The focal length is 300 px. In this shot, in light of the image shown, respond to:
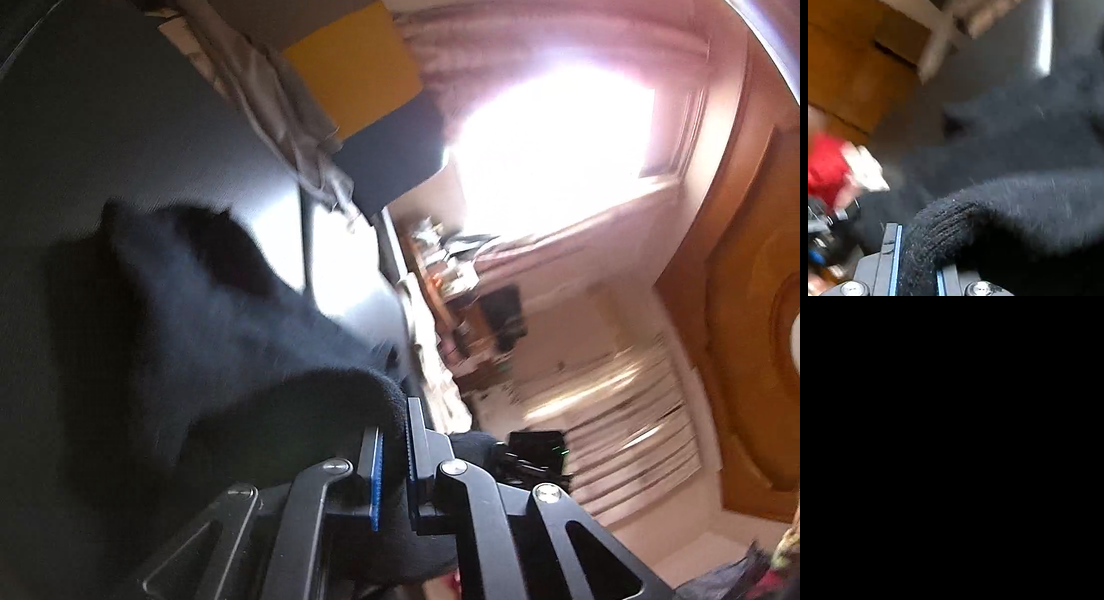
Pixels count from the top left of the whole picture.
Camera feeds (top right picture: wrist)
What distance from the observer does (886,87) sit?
128.0 cm

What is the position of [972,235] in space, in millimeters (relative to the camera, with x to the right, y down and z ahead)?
(6, 27, 88)

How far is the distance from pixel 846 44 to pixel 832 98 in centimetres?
27.9

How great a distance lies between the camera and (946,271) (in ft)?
0.28

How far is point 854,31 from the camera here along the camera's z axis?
1.25 metres

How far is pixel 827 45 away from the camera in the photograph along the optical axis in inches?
45.93

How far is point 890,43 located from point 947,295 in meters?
1.41

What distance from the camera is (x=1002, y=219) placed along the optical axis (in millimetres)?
92

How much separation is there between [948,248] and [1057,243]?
3.9cm

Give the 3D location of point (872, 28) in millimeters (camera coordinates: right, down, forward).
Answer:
(-388, -578, 1300)

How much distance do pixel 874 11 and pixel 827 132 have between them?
670 millimetres

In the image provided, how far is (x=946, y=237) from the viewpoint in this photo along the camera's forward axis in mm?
86

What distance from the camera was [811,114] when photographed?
3.558 ft

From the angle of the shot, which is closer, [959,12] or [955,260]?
[955,260]

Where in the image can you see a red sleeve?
(819, 166)

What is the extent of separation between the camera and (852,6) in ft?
4.14

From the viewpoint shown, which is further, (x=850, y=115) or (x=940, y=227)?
(x=850, y=115)

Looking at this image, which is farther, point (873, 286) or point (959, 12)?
point (959, 12)
